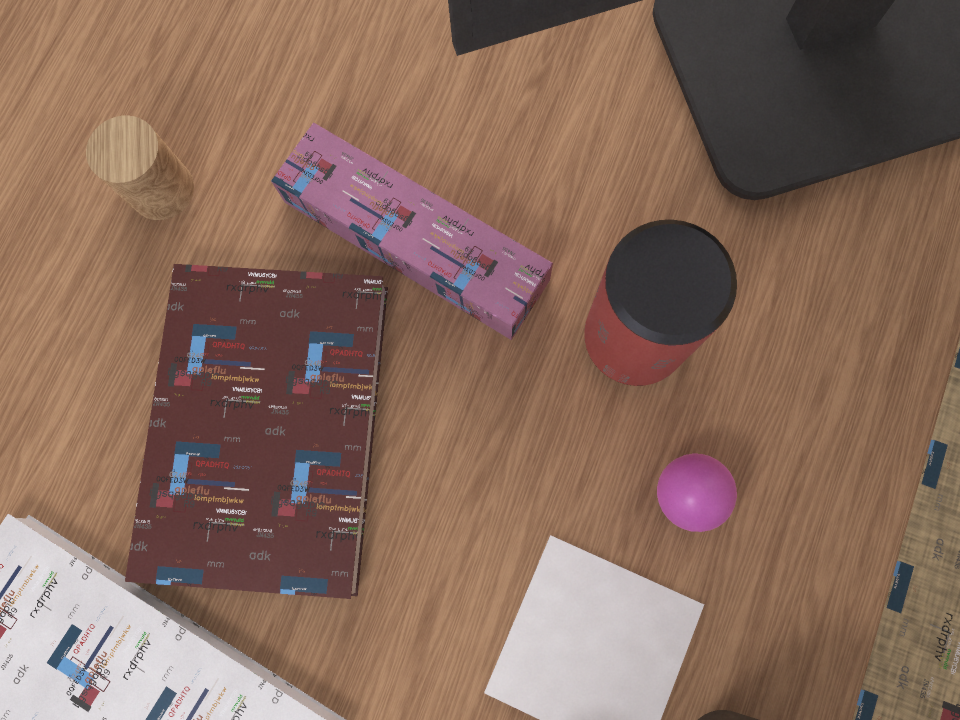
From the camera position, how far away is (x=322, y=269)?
554 mm

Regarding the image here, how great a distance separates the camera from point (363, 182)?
20.72 inches

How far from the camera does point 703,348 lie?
0.54 metres

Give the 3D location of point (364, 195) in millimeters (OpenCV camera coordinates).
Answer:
(-72, -103, 525)

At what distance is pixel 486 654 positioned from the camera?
19.69 inches

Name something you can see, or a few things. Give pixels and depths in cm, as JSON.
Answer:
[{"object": "box", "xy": [413, 230], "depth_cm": 51.9}, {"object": "ball", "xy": [696, 492], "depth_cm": 47.2}]

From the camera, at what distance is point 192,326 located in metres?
0.52

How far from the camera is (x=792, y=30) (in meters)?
0.57

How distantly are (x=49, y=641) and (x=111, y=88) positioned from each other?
36.7cm

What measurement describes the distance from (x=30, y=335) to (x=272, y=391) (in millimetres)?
175

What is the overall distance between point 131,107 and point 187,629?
353mm

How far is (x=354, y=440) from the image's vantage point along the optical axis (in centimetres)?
50.5

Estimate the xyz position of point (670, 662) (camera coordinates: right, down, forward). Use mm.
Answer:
(112, 178, 494)

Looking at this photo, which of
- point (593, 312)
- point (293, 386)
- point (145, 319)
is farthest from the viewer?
point (145, 319)

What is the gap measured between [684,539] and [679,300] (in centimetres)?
17.0

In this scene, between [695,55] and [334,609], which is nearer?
[334,609]

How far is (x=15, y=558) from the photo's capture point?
19.55 inches
